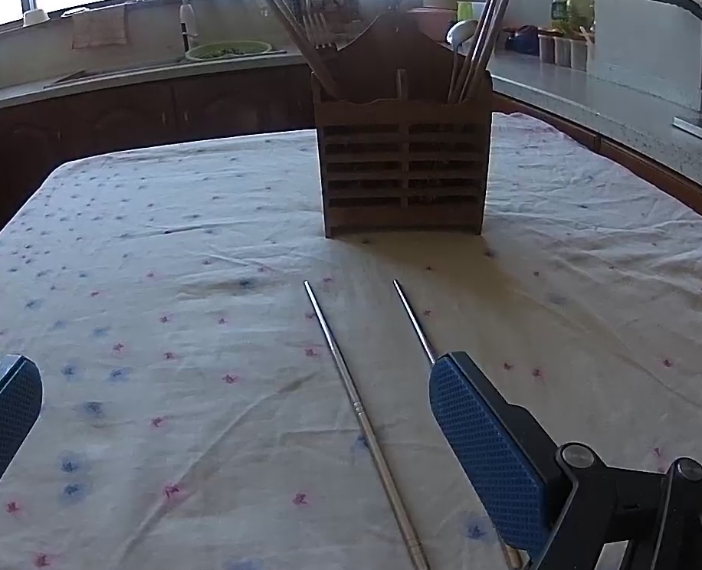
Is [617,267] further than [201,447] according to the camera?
Yes

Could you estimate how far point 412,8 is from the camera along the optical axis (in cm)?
168.6

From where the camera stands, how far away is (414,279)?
0.349 metres

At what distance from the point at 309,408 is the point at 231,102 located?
1.300 metres

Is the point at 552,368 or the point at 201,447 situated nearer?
the point at 201,447

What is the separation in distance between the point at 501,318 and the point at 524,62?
106.4 centimetres

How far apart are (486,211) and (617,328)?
19.3 centimetres

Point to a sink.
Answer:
(226, 47)

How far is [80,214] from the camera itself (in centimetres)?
44.9

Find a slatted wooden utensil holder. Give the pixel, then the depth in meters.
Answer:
(402, 168), 0.378 meters

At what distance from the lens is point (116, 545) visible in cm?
16.0

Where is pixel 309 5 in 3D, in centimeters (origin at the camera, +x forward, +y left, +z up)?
(152.7, 10.9, 101.9)

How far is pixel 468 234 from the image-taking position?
409mm

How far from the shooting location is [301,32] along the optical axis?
1.018 feet

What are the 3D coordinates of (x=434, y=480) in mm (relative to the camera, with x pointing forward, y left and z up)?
(203, -42, -89)

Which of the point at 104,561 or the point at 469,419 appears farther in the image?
the point at 104,561

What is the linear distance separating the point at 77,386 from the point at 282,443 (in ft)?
0.413

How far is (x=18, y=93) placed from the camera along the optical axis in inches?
46.48

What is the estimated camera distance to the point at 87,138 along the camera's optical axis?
1.264 m
